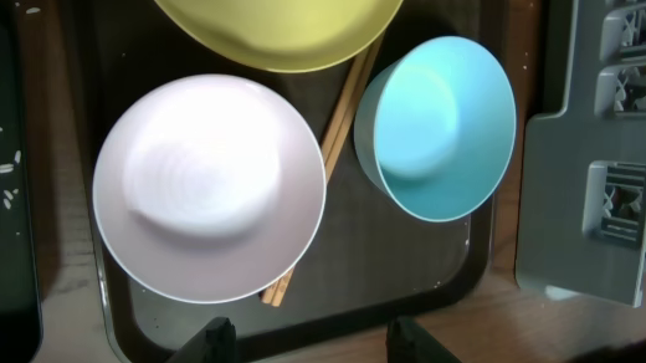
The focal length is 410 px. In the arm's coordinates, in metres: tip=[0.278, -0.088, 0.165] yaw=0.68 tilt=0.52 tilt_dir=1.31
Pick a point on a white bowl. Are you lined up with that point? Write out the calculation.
White bowl: at (210, 175)
Going straight down, the gripper lands at: (191, 208)
Gap right in the picture ~ 0.012 m
Gap up in the picture ~ 0.019 m
Picture right, in the arm's axes = (cos(yaw), sin(yaw)) = (cos(0.68), sin(0.68)) = (0.778, 0.629)
Picture up, in the arm's axes = (-sin(yaw), cos(yaw)) = (-0.629, 0.778)
Move = gap right * picture right + gap up * picture up = 0.012 * (0.778, 0.629) + 0.019 * (-0.629, 0.778) = (-0.003, 0.022) m
New position = tip + move = (0.278, -0.088) + (-0.003, 0.022) = (0.275, -0.066) m
Distance to move = sqrt((-0.003)**2 + 0.022**2) = 0.022 m
Lined up (within 0.02 m)? 0.022 >= 0.02, so no
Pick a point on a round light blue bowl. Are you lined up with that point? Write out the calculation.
Round light blue bowl: at (436, 108)
Going straight down, the gripper lands at: (191, 208)
Gap right in the picture ~ 0.184 m
Gap up in the picture ~ 0.066 m
Picture right, in the arm's axes = (cos(yaw), sin(yaw)) = (cos(0.68), sin(0.68)) = (0.778, 0.629)
Picture up, in the arm's axes = (-sin(yaw), cos(yaw)) = (-0.629, 0.778)
Move = gap right * picture right + gap up * picture up = 0.184 * (0.778, 0.629) + 0.066 * (-0.629, 0.778) = (0.102, 0.167) m
New position = tip + move = (0.278, -0.088) + (0.102, 0.167) = (0.380, 0.079) m
Distance to move = sqrt(0.102**2 + 0.167**2) = 0.196 m
Lined up (within 0.02 m)? 0.196 >= 0.02, so no
